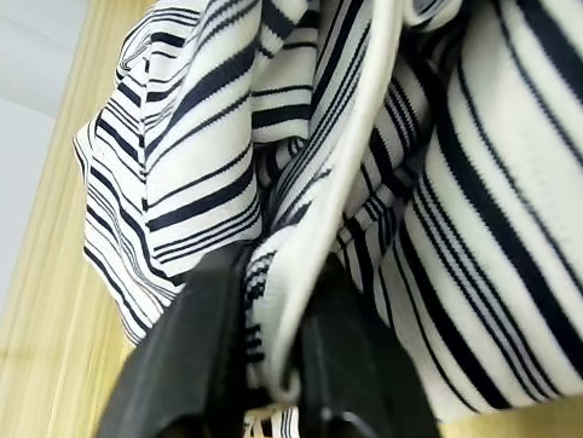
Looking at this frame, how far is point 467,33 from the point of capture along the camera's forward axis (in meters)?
0.072

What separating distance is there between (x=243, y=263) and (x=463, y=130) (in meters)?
0.051

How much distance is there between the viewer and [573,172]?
2.49 inches

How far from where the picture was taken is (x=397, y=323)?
85mm

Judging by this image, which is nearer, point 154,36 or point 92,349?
point 154,36

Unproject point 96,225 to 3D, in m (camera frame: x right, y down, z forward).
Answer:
(-0.080, 0.003, 0.148)

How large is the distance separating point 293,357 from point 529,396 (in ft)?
0.153

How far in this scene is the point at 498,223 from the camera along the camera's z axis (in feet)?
0.229

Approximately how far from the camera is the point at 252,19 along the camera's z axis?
7.6 cm

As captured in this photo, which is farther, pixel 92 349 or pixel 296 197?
pixel 92 349

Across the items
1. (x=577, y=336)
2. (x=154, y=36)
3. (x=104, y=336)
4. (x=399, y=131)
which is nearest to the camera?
(x=577, y=336)

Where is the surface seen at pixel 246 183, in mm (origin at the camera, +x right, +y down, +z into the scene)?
(-11, -9, 90)

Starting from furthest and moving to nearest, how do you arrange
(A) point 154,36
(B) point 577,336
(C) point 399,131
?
(A) point 154,36 → (C) point 399,131 → (B) point 577,336

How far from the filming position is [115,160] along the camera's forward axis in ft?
0.446

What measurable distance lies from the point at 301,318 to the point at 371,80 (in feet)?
0.141

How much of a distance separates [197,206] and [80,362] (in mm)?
241

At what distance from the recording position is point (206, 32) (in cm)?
7.6

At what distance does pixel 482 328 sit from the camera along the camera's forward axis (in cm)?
7.2

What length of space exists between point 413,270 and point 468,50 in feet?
0.147

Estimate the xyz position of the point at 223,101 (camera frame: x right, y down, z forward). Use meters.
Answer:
(-0.015, -0.026, 0.081)

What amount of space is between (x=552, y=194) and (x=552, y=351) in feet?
0.091

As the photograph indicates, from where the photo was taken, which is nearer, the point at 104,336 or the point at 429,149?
the point at 429,149

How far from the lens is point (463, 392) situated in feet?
0.255
